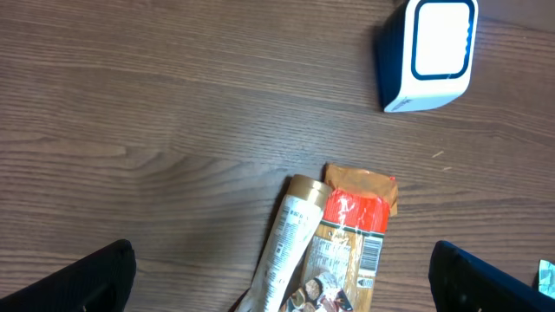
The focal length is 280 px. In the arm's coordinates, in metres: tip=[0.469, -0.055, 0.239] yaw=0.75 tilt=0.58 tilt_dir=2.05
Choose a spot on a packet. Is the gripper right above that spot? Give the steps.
Packet: at (343, 251)
Spot straight below the gripper: (241, 206)
Error right in the image: about 0.113 m
Error up in the image: about -0.049 m
Image right, in the arm's axes = (cos(yaw), sin(yaw)) = (cos(0.75), sin(0.75)) = (0.732, 0.682)
Image up, in the arm's axes = (-sin(yaw), cos(yaw)) = (-0.682, 0.732)
Move = error right * image right + error up * image up = 0.113 * (0.732, 0.682) + (-0.049) * (-0.682, 0.732) = (0.116, 0.041) m
New position = tip + move = (0.469, -0.055) + (0.116, 0.041) = (0.585, -0.014) m
Distance to move = sqrt(0.116^2 + 0.041^2) = 0.123 m
Lined up (within 0.02 m)? 0.123 >= 0.02, so no
